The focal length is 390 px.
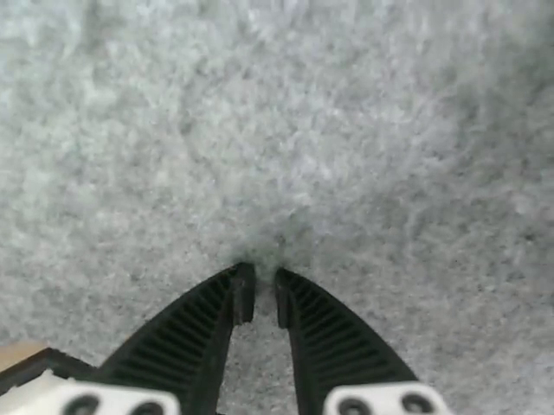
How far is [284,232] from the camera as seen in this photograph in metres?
0.107

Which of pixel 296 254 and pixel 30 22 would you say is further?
pixel 296 254

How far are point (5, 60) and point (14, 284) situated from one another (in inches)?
2.51

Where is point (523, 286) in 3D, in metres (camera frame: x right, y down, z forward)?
(0.069, 0.023, 0.114)

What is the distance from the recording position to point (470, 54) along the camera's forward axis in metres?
0.087

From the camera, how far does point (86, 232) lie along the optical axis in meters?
0.107

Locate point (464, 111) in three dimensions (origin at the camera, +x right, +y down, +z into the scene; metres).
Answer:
(0.042, -0.023, 0.093)

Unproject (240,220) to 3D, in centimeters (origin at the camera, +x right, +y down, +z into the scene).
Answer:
(-1.2, 0.3, 10.5)

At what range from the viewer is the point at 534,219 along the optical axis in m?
0.105

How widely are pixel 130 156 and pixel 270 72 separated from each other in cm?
4.1

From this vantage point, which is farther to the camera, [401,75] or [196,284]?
[196,284]

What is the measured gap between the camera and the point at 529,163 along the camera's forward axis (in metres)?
0.098

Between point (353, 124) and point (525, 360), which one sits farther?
point (525, 360)

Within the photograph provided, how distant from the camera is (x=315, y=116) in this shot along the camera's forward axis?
0.307ft

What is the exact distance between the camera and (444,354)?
125 millimetres

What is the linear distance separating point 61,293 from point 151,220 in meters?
0.038

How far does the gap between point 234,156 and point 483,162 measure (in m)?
0.062

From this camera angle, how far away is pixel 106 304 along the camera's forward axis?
0.383 ft

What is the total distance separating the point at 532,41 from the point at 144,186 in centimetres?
9.7

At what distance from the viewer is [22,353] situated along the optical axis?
0.410 ft

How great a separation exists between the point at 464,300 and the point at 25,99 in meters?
0.128
